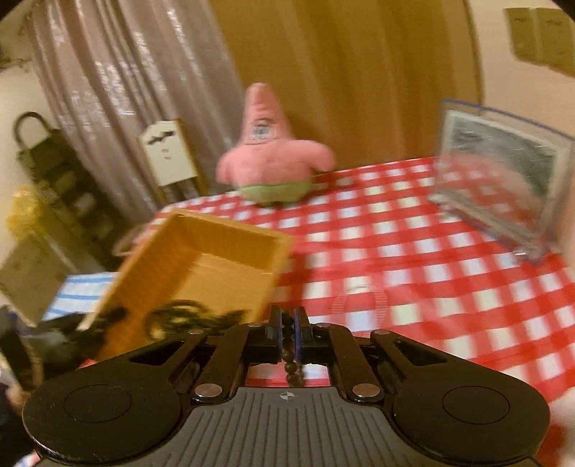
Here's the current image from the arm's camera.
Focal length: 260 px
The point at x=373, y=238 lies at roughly 16 inches from the camera.
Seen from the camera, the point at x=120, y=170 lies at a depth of 65 inches.
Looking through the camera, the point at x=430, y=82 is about 16 inches away.
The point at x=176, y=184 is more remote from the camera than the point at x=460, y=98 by 48 inches.
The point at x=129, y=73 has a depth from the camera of 45 inches.
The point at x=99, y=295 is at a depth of 40 inches.
